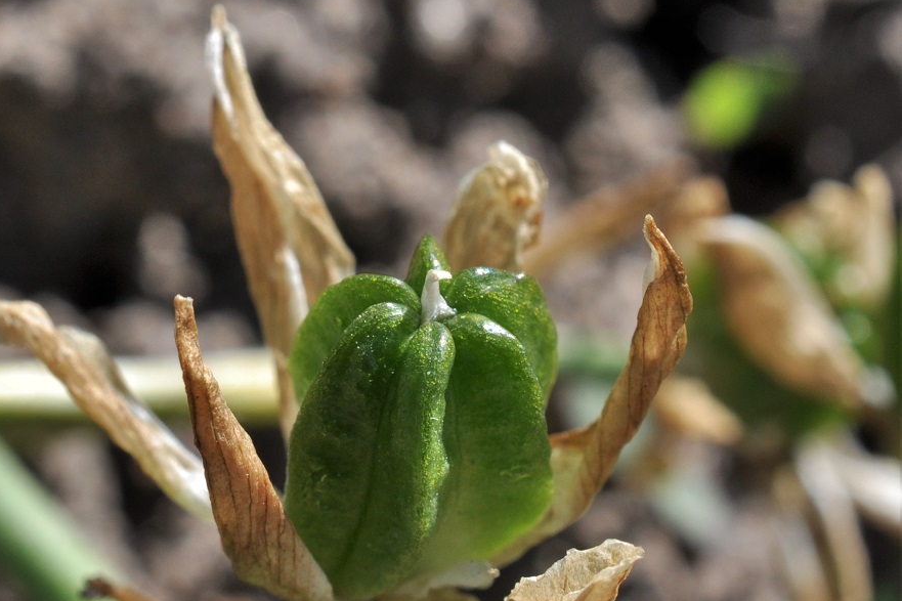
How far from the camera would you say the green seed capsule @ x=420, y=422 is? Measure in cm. About 5.4 cm from the camera.
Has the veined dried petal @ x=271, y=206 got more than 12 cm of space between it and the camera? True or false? False.
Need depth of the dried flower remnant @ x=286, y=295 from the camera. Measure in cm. Somewhere near 6.4 cm.
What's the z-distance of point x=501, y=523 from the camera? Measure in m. Point x=501, y=523 sits about 0.058 m away.
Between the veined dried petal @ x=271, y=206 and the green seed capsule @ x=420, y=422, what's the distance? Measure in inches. It's about 0.5 in.
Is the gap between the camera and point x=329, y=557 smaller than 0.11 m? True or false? True.
